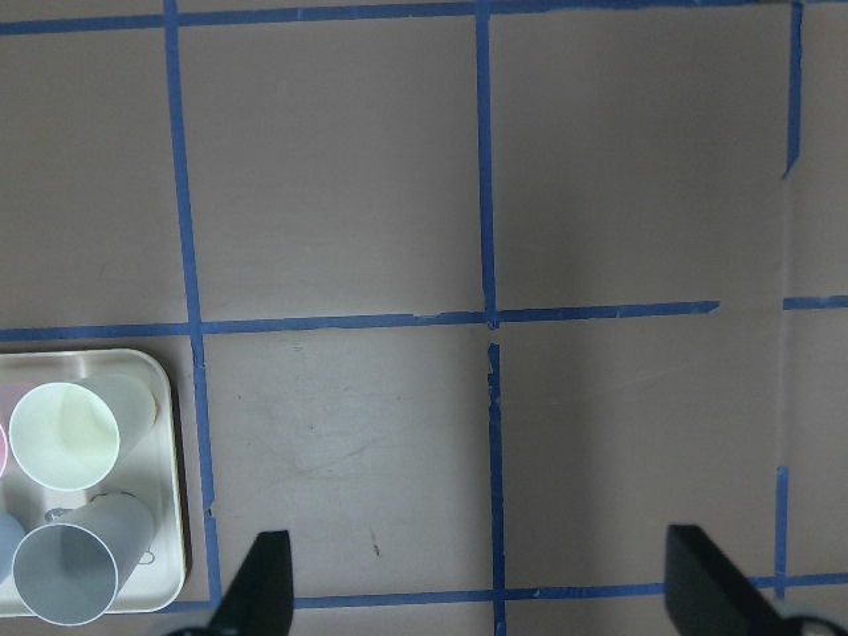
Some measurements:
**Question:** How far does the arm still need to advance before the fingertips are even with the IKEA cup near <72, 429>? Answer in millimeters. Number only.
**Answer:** 311

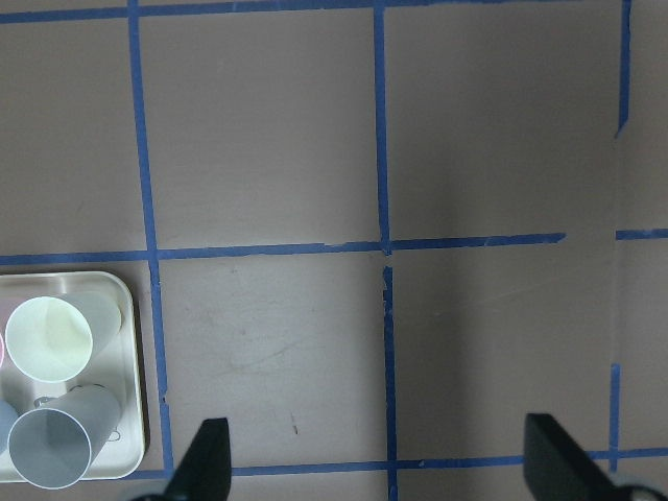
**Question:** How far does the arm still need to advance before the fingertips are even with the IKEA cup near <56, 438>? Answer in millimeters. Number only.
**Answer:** 287

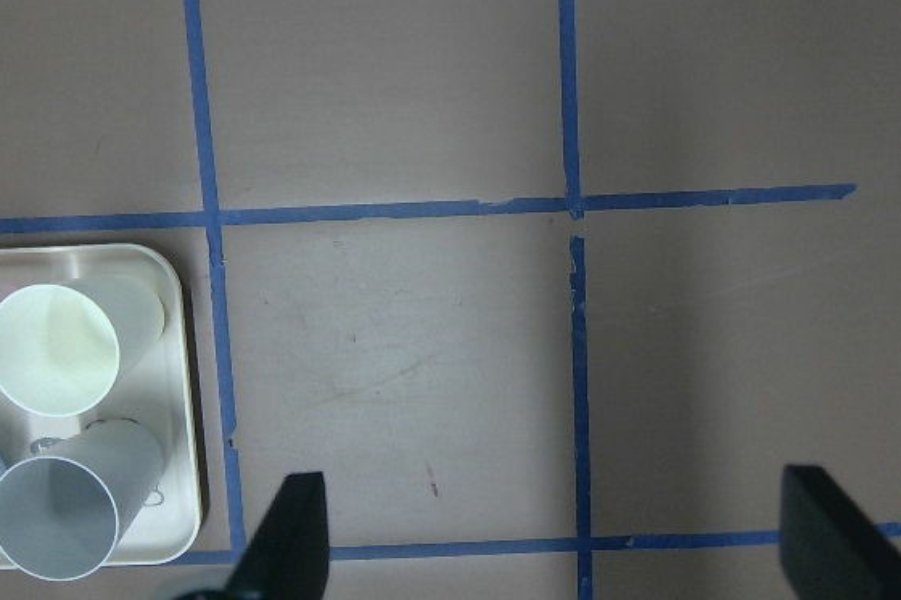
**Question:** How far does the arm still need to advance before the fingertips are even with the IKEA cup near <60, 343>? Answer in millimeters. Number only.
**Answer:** 309

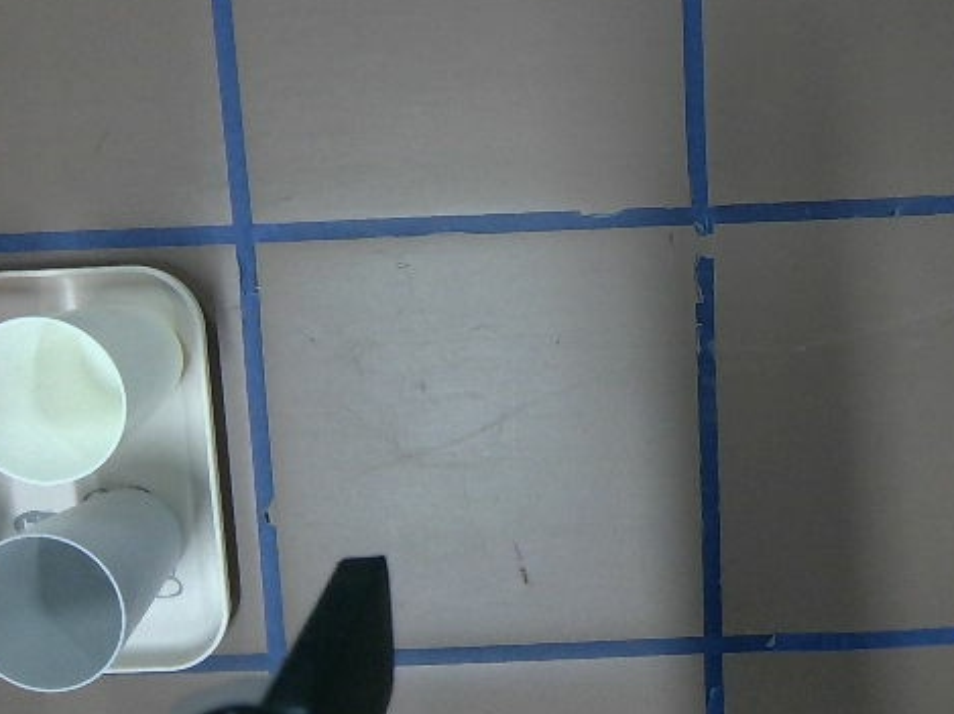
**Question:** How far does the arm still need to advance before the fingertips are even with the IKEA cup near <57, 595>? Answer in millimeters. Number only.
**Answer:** 285

